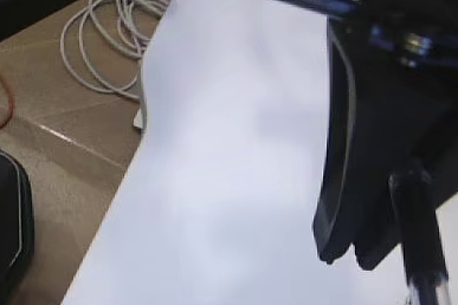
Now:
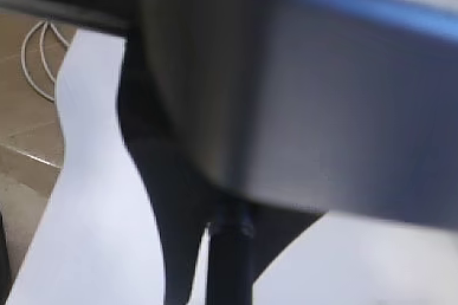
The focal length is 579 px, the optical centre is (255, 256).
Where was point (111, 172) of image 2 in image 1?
[186, 144]
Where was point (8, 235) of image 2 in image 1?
[36, 209]
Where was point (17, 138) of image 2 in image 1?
[51, 118]
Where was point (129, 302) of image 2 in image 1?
[193, 263]
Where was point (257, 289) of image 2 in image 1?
[305, 265]
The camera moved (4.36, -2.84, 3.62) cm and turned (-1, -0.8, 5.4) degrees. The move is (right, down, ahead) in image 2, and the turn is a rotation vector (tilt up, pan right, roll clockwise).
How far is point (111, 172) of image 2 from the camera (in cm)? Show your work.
Match in image 1: (186, 144)
Lens distortion: small
With the camera's turn undone = (186, 144) rotated by (1, 0.8, -5.4) degrees = (183, 140)
Shift in x = 183 - 111 = 72 px
Pixels from centre = 183 - 255 = -72 px
Depth = (focal length × move right - pixels from centre × move ahead) / shift = (579 × 4.36 - (-72) × 3.62) / 72 = (2524.44 - (-260.64)) / 72 = 2785.08 / 72 = 38.7 cm
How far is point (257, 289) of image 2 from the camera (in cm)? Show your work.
Match in image 1: (305, 265)
Lens distortion: small
With the camera's turn undone = (305, 265) rotated by (1, 0.8, -5.4) degrees = (313, 250)
Shift in x = 313 - 257 = 56 px
Pixels from centre = 313 - 255 = 58 px
Depth = (focal length × move right - pixels from centre × move ahead) / shift = (579 × 4.36 - 58 × 3.62) / 56 = (2524.44 - 209.96) / 56 = 2314.48 / 56 = 41.3 cm
